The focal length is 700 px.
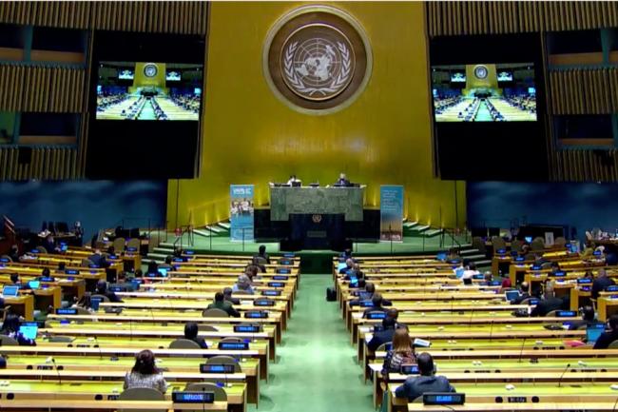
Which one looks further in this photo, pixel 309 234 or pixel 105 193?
pixel 105 193

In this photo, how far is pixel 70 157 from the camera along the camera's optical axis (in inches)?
862

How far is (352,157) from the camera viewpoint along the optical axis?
23484 mm

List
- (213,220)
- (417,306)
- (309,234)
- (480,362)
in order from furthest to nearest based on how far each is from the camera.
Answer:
(213,220), (309,234), (417,306), (480,362)

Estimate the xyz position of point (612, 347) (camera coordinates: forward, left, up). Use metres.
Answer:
(7.12, -3.08, -1.44)

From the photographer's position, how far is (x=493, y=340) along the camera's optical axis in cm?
798

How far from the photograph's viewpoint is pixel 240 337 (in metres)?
7.88

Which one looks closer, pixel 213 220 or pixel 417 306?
pixel 417 306

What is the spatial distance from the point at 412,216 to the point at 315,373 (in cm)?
1490

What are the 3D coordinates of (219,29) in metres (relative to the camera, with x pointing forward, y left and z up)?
(23.09, 2.96, 5.79)

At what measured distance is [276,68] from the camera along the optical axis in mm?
23266

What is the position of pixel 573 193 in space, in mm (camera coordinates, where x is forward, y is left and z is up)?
(22906, -8649, 404)

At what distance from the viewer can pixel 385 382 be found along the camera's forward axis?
6.36 meters

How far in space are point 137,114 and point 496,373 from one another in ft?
57.1

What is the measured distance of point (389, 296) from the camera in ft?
37.4

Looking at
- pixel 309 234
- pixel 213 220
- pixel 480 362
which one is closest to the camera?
pixel 480 362

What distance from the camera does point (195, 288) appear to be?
11883 mm

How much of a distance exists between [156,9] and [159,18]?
290mm

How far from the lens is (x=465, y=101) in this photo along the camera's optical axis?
2147 cm

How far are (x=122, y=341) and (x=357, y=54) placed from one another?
17.3 meters

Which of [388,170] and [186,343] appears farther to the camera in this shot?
[388,170]

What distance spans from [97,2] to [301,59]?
261 inches

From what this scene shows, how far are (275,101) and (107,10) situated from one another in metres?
5.92
